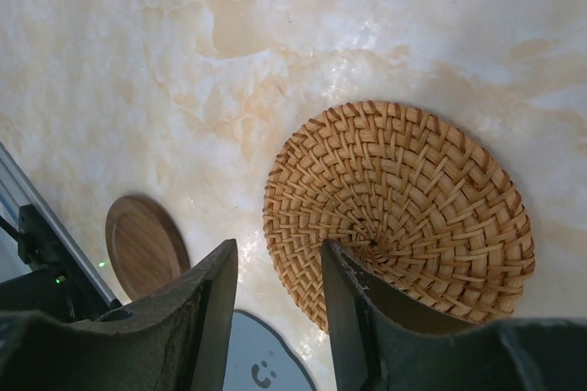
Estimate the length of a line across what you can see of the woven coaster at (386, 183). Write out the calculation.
Actual span ≈ 10.3 cm
Opposite edges: (264, 219), (523, 207)
Span in the image = √((523 - 264)² + (219 - 207)²) = 259 px
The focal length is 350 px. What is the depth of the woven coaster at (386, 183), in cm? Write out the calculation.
Distance = focal length · actual span / span in the image = 350 · 10.3 / 259 = 13.9 cm
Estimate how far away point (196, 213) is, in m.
0.207
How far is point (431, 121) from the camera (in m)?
0.118
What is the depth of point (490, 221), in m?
0.112
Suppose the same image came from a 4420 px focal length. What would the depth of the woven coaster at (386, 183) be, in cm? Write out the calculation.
Distance = focal length · actual span / span in the image = 4420 · 10.3 / 259 = 175.8 cm
